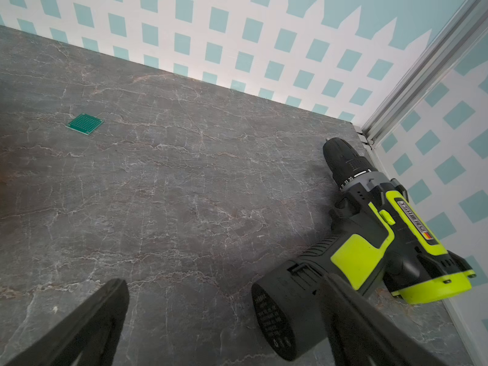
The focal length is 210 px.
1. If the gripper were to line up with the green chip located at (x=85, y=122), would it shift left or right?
Going by the photo, left.
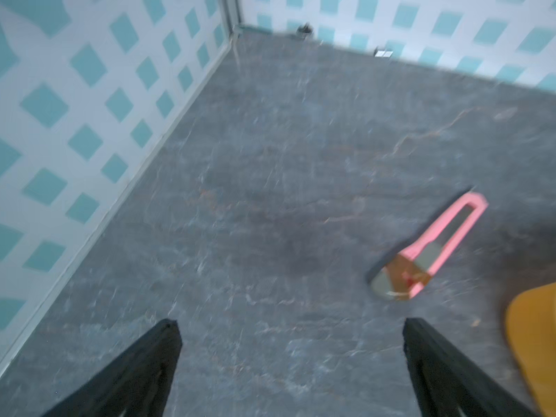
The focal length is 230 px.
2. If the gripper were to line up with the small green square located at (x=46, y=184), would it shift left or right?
Going by the photo, left.
